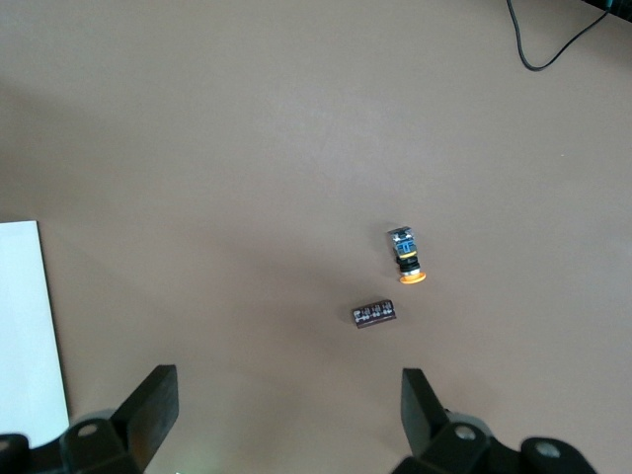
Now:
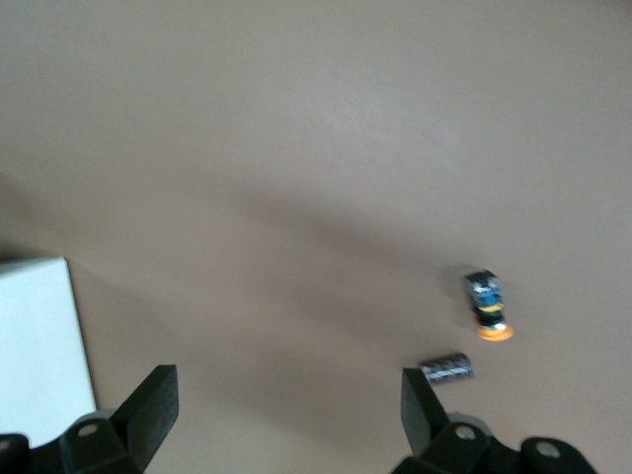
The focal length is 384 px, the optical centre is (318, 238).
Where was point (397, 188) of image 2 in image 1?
[330, 157]
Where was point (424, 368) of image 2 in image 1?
[355, 312]
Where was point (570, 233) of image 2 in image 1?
[470, 194]
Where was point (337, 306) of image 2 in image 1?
[281, 260]
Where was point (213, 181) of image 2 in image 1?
[174, 151]
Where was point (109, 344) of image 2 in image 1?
[75, 302]
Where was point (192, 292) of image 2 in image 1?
[153, 251]
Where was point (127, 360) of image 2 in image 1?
[92, 317]
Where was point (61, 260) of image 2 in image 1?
[32, 223]
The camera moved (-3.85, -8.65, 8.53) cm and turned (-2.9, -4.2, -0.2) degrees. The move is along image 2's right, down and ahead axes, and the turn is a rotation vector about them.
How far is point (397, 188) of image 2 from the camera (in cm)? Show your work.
Match in image 1: (330, 157)
Lens distortion: small
Corrected for the turn = (330, 157) rotated by (2.9, 4.2, 0.2) degrees = (359, 136)
Disparity in y = 136 - 188 = -52 px
Pixels from centre = 136 - 238 = -102 px
Depth = (focal length × move down - pixels from centre × move ahead) / disparity = (384 × (-8.65) - (-102) × 8.53) / (-52) = (-3321.6 - (-870.06)) / (-52) = -2451.54 / (-52) = 47.1 cm
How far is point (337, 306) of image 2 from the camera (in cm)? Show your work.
Match in image 1: (281, 260)
Lens distortion: small
Corrected for the turn = (281, 260) rotated by (2.9, 4.2, 0.2) degrees = (309, 240)
Disparity in y = 240 - 306 = -66 px
Pixels from centre = 240 - 238 = 2 px
Depth = (focal length × move down - pixels from centre × move ahead) / disparity = (384 × (-8.65) - 2 × 8.53) / (-66) = (-3321.6 - 17.06) / (-66) = -3338.66 / (-66) = 50.6 cm
